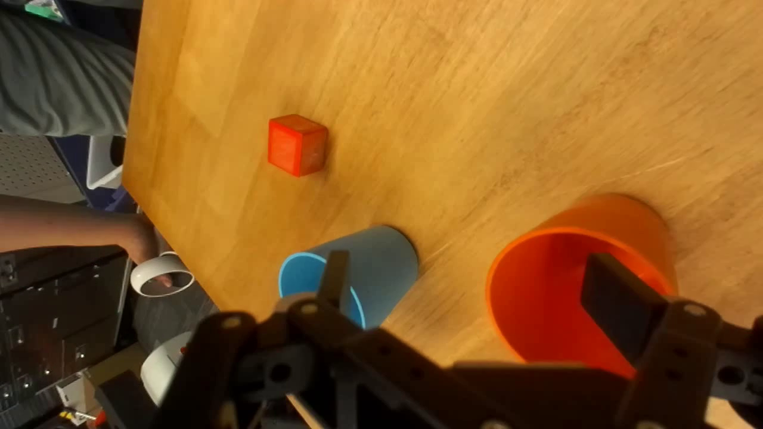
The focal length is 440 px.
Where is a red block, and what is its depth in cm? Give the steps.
Location: (298, 136)
Endpoints: (296, 176), (298, 115)
Apparent span = sqrt((298 - 296)**2 + (176 - 115)**2) = 61 px
Real span ~ 4.8 cm
Distance = focal length * real span / apparent span = 440 * 4.8 / 61 = 34.6 cm
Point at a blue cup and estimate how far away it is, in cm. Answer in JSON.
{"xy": [382, 270], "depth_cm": 29.2}
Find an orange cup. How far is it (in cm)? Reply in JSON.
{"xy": [610, 224], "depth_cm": 18.3}
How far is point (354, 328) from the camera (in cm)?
10.7
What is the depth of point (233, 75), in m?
0.388
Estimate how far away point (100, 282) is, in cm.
217.9
